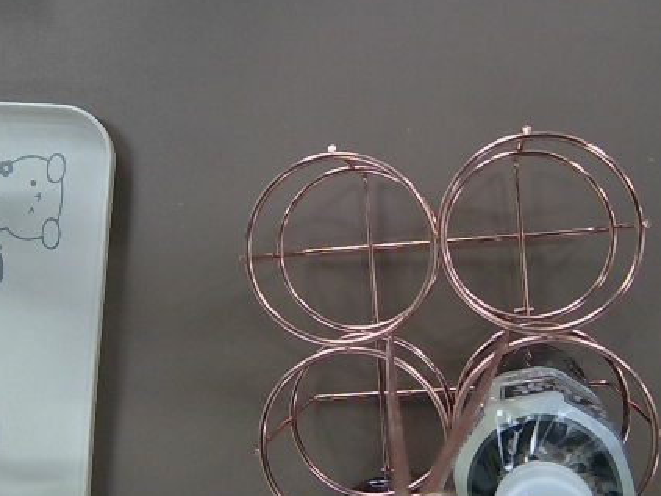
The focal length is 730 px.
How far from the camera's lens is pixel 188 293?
451 millimetres

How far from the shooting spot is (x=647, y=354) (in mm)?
414

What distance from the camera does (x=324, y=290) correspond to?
440 mm

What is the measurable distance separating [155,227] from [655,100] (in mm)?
309

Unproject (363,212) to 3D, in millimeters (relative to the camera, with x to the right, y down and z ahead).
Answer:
(20, -22, 438)

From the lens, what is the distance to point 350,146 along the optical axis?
1.446 feet

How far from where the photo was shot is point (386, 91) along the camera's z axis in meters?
0.439

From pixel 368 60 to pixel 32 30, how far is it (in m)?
0.216

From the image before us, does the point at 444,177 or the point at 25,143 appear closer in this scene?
the point at 444,177

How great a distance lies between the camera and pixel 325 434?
0.437m

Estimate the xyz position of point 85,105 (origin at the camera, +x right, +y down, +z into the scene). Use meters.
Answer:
(-0.154, -0.089, 0.463)

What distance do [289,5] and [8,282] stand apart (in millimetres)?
246

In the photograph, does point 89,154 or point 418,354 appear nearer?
point 418,354

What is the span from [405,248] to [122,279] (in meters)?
0.176

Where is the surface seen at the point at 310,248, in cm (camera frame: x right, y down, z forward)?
(-1.2, 0.0, 44.1)

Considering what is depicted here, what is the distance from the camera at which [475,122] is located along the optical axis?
431 millimetres

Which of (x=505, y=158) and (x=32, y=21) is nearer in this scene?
(x=505, y=158)

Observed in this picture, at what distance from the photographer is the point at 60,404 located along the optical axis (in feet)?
1.499

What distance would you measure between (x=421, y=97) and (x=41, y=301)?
0.266m

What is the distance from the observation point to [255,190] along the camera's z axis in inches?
17.61

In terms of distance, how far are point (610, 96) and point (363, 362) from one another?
21.4 centimetres
